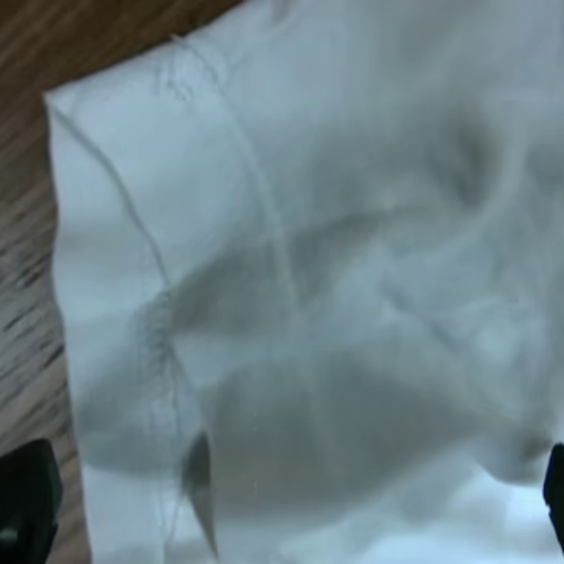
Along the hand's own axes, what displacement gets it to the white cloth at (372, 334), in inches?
right 0.5 in, up 0.7 in, forward 0.8 in
